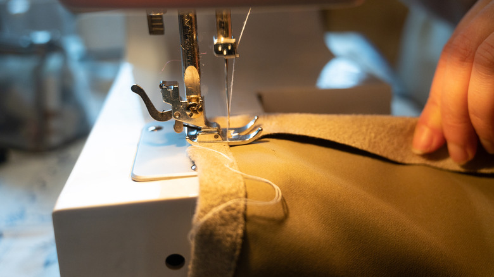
**Question:** camera to the metal needle plate at (161,153) distance pls
Tell me briefly.
**Answer:** I'd estimate 6.9 inches.

